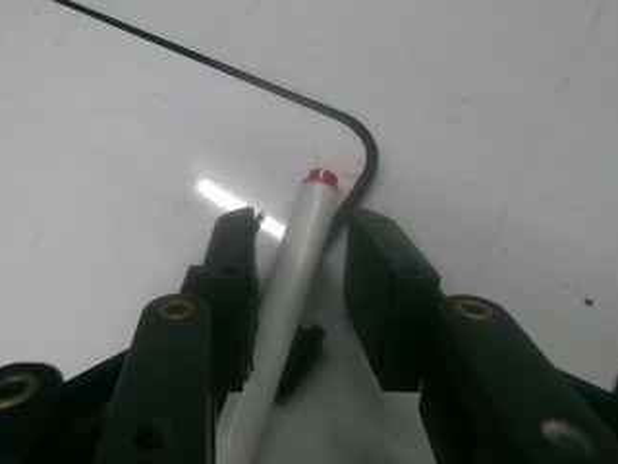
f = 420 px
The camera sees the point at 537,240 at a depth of 12 centimetres.
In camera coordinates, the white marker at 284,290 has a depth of 9 centimetres.
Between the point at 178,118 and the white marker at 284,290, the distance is 8 centimetres.
